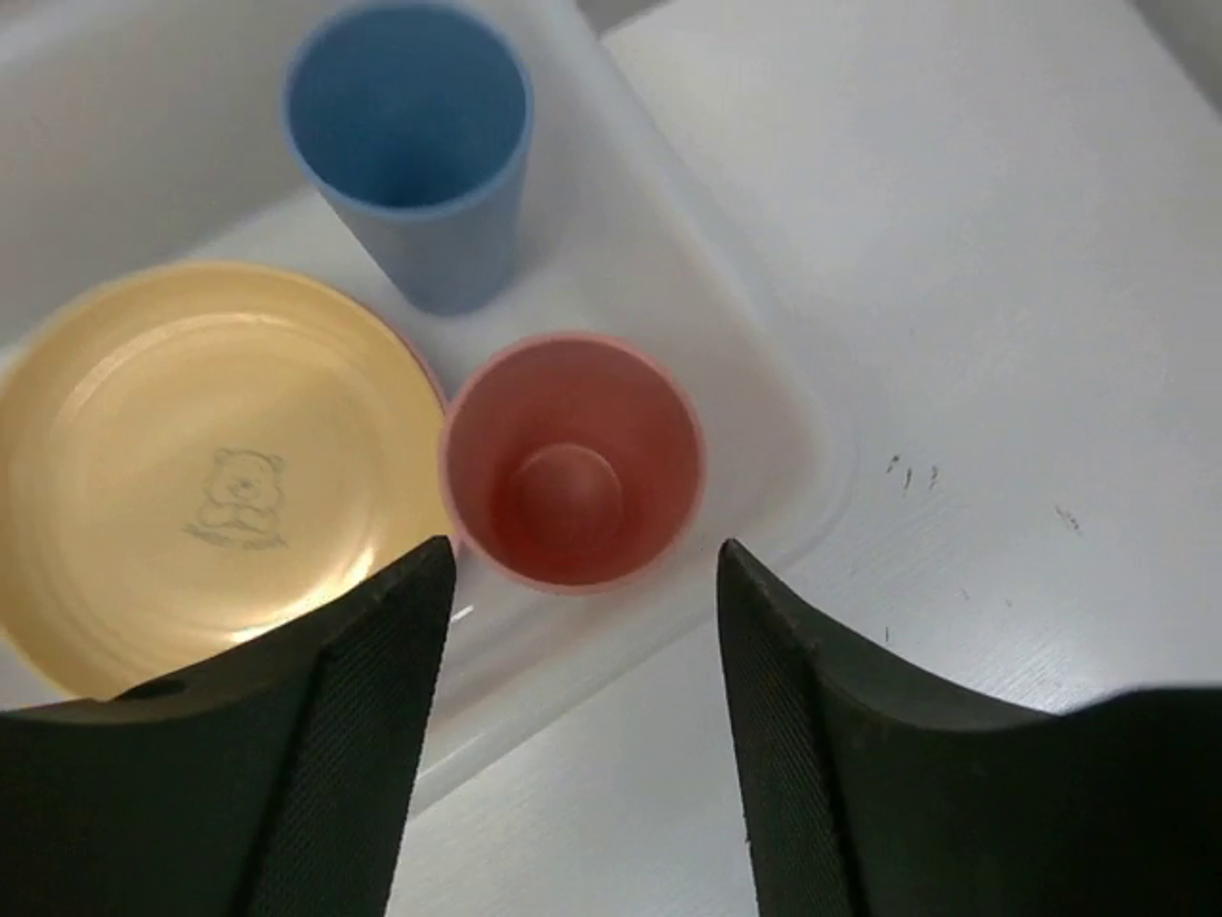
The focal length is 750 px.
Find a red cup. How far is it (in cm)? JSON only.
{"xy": [569, 465], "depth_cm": 35.8}
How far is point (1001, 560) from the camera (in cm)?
38.1
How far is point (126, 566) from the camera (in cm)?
32.0
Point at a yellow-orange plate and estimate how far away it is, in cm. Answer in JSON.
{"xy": [212, 469], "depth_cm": 33.0}
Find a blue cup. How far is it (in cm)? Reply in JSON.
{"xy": [409, 146], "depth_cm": 31.5}
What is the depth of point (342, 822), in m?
0.090
